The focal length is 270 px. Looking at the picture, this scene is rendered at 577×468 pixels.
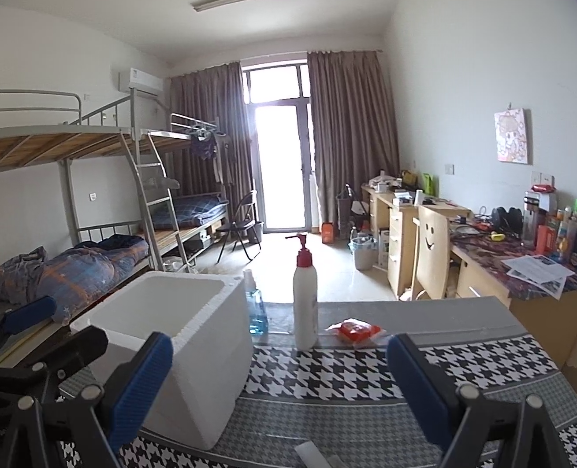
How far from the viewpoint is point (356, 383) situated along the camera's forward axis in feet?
1.11

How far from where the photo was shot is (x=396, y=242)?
189.5 centimetres

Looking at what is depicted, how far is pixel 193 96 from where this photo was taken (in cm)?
362.1

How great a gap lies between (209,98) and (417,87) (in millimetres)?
2879

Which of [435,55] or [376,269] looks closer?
[435,55]

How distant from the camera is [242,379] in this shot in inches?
13.36

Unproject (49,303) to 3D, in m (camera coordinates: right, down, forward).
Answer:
(-0.201, 0.052, 0.155)

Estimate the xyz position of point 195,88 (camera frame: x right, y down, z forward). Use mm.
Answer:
(-1397, -2299, 3585)

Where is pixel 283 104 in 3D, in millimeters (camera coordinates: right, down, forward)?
(-64, -1928, 3673)

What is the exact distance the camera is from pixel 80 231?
2105 mm

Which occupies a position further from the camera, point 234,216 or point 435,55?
point 234,216

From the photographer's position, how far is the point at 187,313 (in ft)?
1.19

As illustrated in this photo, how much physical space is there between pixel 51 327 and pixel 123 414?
153.5 centimetres

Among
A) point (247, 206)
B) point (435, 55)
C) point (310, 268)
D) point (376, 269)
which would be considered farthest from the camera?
point (247, 206)

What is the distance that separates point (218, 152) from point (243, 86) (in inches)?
45.56

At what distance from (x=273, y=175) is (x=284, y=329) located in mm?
3630

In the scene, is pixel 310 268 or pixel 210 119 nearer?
pixel 310 268

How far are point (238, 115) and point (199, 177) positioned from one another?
109.9 centimetres

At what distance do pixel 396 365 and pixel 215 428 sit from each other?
0.26 m

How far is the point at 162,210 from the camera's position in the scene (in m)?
3.30

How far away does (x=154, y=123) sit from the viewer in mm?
3446

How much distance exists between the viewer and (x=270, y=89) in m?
3.66

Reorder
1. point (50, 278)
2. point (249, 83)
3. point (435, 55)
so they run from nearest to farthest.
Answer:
point (50, 278)
point (435, 55)
point (249, 83)
